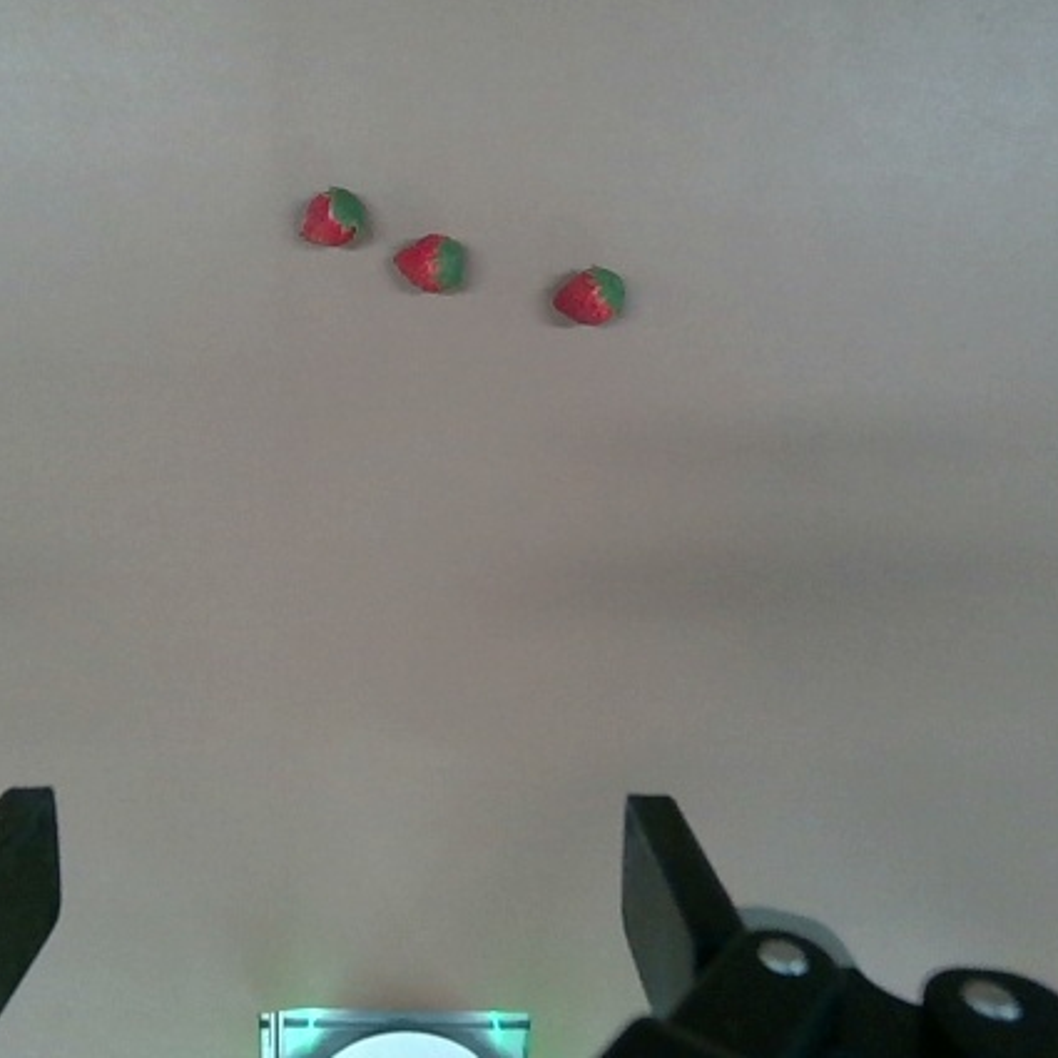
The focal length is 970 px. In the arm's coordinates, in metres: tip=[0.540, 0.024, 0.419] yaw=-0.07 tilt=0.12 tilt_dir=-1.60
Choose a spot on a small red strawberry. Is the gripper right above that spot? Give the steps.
Small red strawberry: pixel (593, 297)
Spot straight below the gripper: (385, 398)
Error right in the picture ≈ 0.117 m
Error up in the picture ≈ 0.061 m
Picture right, in the arm's axes = (cos(yaw), sin(yaw)) = (cos(-0.07), sin(-0.07)) = (0.998, -0.070)
Picture up, in the arm's axes = (-sin(yaw), cos(yaw)) = (0.070, 0.998)
Move = error right × picture right + error up × picture up = 0.117 × (0.998, -0.070) + 0.061 × (0.070, 0.998) = (0.121, 0.053) m
New position = tip + move = (0.540, 0.024) + (0.121, 0.053) = (0.661, 0.077) m
Length of the move = √(0.121² + 0.053²) = 0.132 m
Lined up (within 0.02 m)? 0.132 ≥ 0.02, so no
